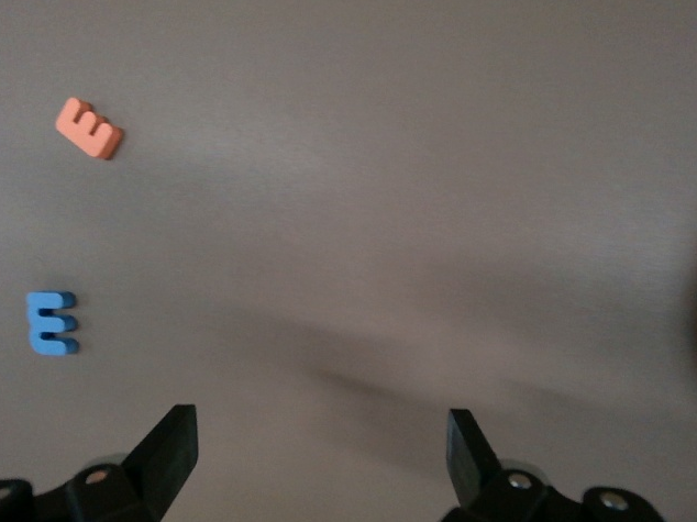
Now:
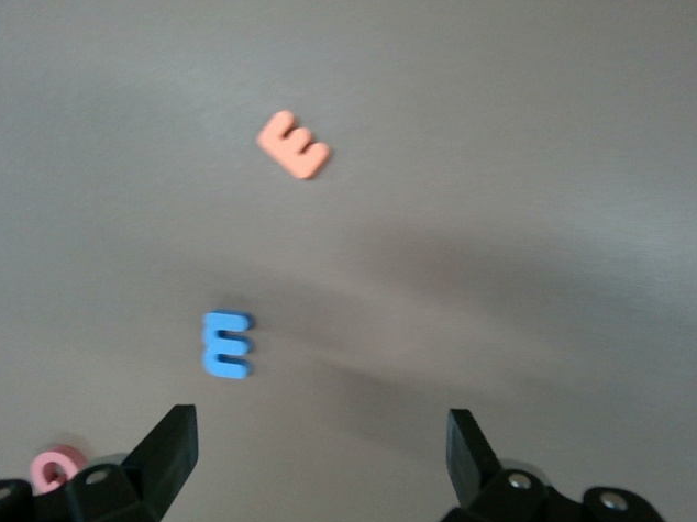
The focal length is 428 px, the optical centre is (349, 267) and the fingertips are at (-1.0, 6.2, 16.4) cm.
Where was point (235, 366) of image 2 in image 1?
[59, 344]
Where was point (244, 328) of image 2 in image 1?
[65, 305]
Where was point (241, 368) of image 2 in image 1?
[65, 345]
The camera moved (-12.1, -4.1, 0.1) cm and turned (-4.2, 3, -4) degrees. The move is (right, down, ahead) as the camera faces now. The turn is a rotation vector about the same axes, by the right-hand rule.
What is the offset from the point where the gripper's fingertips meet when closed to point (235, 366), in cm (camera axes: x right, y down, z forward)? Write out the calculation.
Same point in image 1: (59, 344)
Lens distortion: small
With the camera's turn undone = (59, 344) rotated by (4.2, -3, 4) degrees = (24, 293)
Parallax in x = 24 − 235 = -211 px
Pixels from centre = 24 − 349 = -325 px
Depth = (focal length × move right − pixels from centre × move ahead) ÷ parallax = (428 × (-12.1) − (-325) × 0.1) ÷ (-211) = (-5178.8 − (-32.5)) ÷ (-211) = -5146.3 ÷ (-211) = 24.4 cm
Right of the camera = (x − centre x) × depth ÷ focal length = (235 − 349) × 24.4 ÷ 428 = -6.5 cm
Down from the camera = (y − centre y) × depth ÷ focal length = (366 − 267) × 24.4 ÷ 428 = 5.6 cm
From the fingertips = (right, down, depth) − fingertips = (-6.5, 5.6, 24.4) − (-1.0, 6.2, 16.4) = (-5.5, -0.6, 8.0) cm
Would the fingertips close on that exact spot? no
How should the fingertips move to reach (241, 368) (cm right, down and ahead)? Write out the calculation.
Same point in image 1: (65, 345)
Lens distortion: small
With the camera's turn undone = (65, 345) rotated by (4.2, -3, 4) degrees = (30, 294)
Parallax in x = 30 − 241 = -211 px
Pixels from centre = 30 − 349 = -319 px
Depth = (focal length × move right − pixels from centre × move ahead) ÷ parallax = (428 × (-12.1) − (-319) × 0.1) ÷ (-211) = (-5178.8 − (-31.9)) ÷ (-211) = -5146.9 ÷ (-211) = 24.4 cm
Right of the camera = (x − centre x) × depth ÷ focal length = (241 − 349) × 24.4 ÷ 428 = -6.2 cm
Down from the camera = (y − centre y) × depth ÷ focal length = (368 − 267) × 24.4 ÷ 428 = 5.8 cm
From the fingertips = (right, down, depth) − fingertips = (-6.2, 5.8, 24.4) − (-1.0, 6.2, 16.4) = (-5.2, -0.4, 8.0) cm
Would the fingertips close on that exact spot? no
